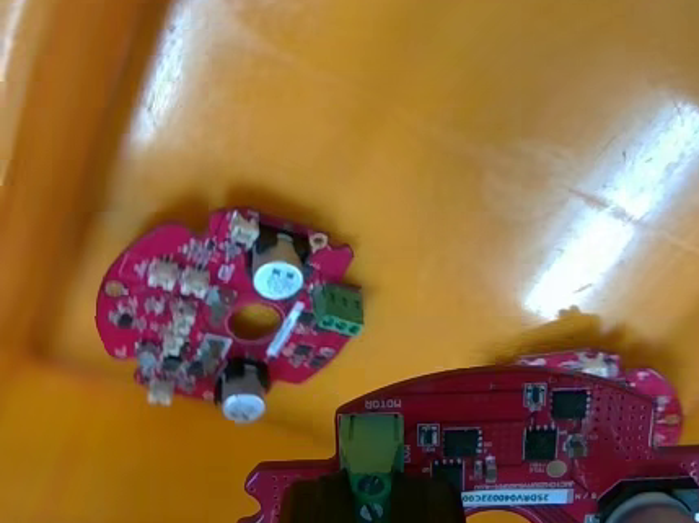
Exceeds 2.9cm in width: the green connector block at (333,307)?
No

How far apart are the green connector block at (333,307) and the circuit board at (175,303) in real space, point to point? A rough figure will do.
Approximately 5cm

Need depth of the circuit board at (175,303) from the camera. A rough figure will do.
Approximately 22cm

